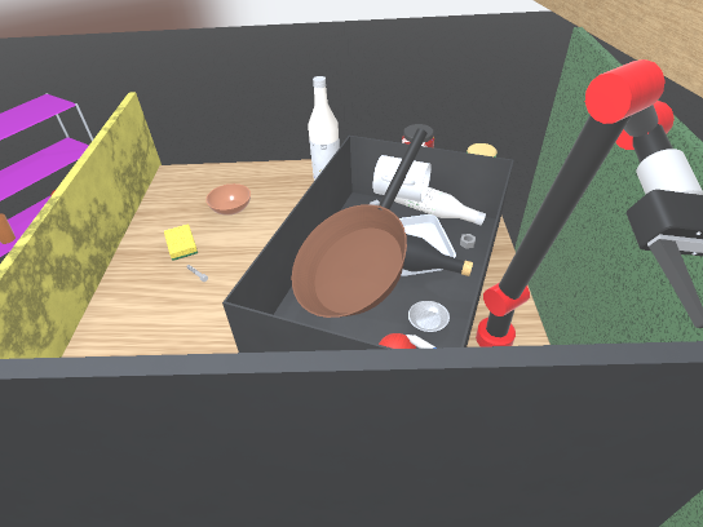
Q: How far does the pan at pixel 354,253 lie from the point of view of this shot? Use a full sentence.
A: The camera is separated from the pan at pixel 354,253 by 0.940 m.
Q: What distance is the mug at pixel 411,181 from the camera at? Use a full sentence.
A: The mug at pixel 411,181 lies at roughly 1.054 m from the camera.
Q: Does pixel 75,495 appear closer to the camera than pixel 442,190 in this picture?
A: Yes
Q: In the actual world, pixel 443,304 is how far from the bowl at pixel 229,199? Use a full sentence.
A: distance from pixel 443,304 to the bowl at pixel 229,199 is roughly 0.661 m
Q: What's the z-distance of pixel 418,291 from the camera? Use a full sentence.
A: The distance between the lens and pixel 418,291 is 1.047 m.
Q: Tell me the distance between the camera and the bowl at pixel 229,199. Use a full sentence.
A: By my estimate, the bowl at pixel 229,199 is 1.320 m from the camera.
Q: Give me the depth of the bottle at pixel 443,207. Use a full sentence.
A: In this image, the depth of the bottle at pixel 443,207 is roughly 1.156 m.
